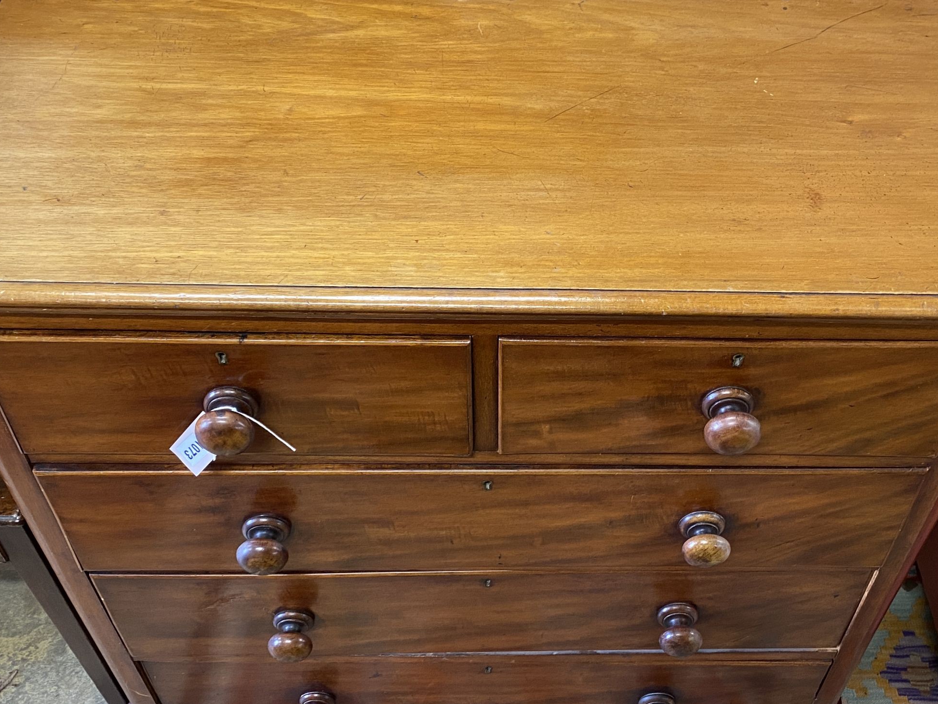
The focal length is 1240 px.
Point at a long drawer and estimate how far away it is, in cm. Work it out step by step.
Pixel: (479, 518)
Edge pixels: (60, 518), (905, 511)
Size in the image = √((905 − 60)² + (518 − 511)²) = 845 px
True size ≈ 92.4 cm
Depth = focal length × true size / size in the image = 1240 × 92.4 / 845 = 135.6 cm
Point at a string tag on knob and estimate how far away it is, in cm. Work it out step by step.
Pixel: (203, 453)
Edge pixels: (169, 450), (276, 433)
Size in the image = √((276 − 169)² + (450 − 433)²) = 108 px
True size ≈ 10.8 cm
Depth = focal length × true size / size in the image = 1240 × 10.8 / 108 = 124.0 cm
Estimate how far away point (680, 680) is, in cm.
162.6
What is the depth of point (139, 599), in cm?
145.4
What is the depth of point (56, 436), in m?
1.24
